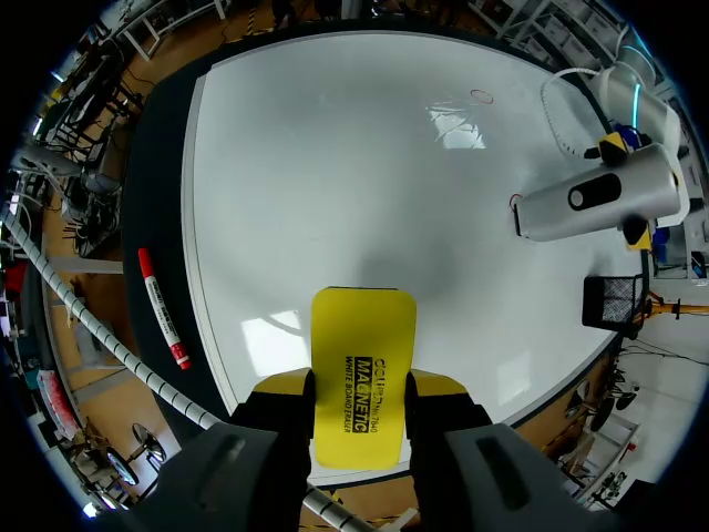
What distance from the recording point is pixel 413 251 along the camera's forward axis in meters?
0.202

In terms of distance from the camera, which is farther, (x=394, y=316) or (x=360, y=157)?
(x=360, y=157)

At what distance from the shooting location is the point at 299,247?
195 millimetres

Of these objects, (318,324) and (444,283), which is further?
(444,283)

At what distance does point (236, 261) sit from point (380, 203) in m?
0.140

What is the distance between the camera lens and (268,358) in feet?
0.623

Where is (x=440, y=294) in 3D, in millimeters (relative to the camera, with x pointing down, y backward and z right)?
(21, -203, 73)

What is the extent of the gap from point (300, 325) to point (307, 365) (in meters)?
0.037

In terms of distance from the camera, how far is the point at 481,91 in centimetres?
21.7

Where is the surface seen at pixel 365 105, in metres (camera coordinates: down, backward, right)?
(-0.176, -0.204, 0.005)

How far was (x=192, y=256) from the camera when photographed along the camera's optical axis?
18.7 cm

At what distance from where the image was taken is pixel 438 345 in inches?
7.93

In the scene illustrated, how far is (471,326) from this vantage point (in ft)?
0.671

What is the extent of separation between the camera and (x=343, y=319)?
0.355 feet

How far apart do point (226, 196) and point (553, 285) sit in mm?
379

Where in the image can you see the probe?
(598, 200)

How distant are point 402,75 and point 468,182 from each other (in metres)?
0.160

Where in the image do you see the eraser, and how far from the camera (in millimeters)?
(362, 367), 106 millimeters
